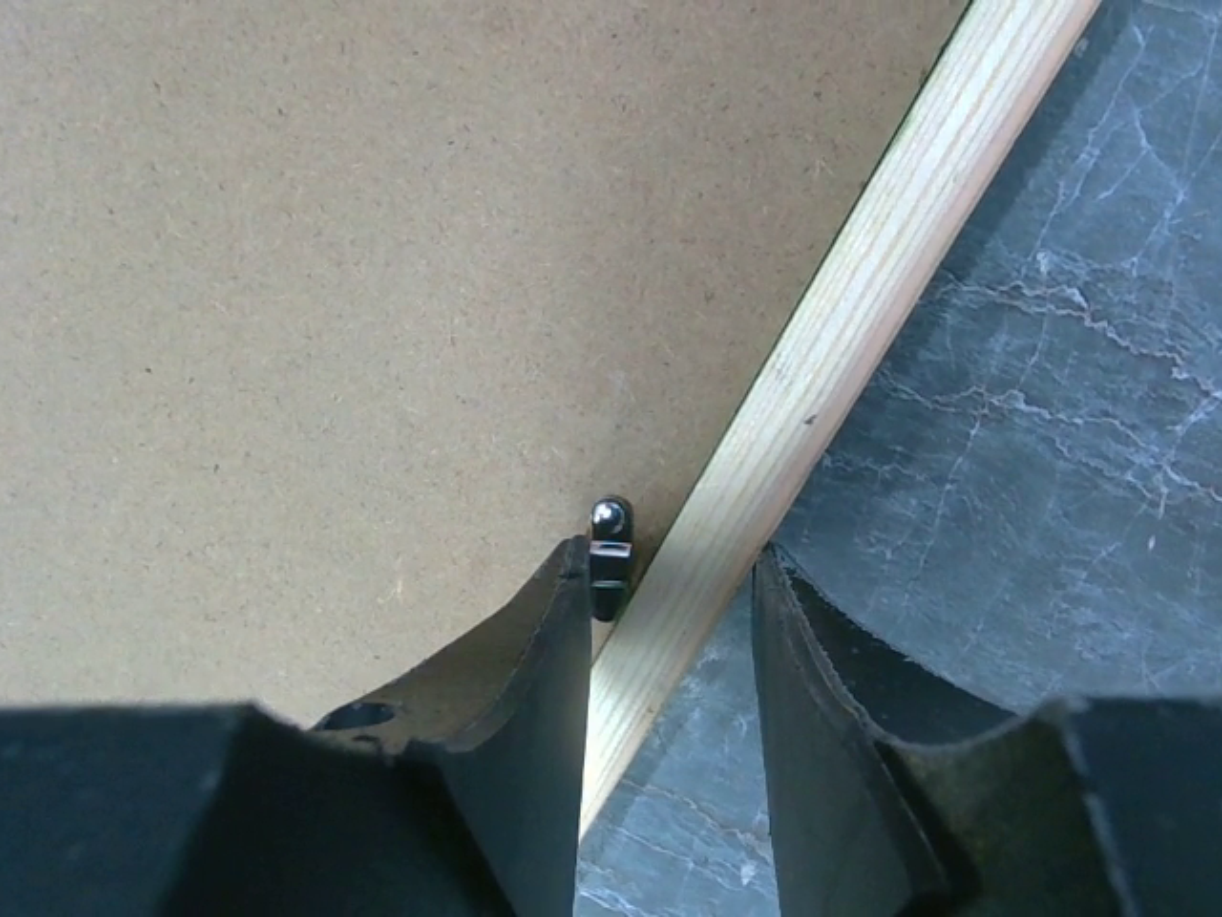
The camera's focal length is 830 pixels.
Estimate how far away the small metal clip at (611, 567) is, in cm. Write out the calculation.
Actual size ≈ 2.3 cm
Endpoints: (611, 497), (611, 621)
Apparent size = 621 − 497 = 124 px
Distance from the camera = focal length × actual size / apparent size = 830 × 2.3 / 124 = 15.4 cm
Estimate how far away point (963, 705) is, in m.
0.075
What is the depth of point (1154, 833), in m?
0.031
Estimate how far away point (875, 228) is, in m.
0.127
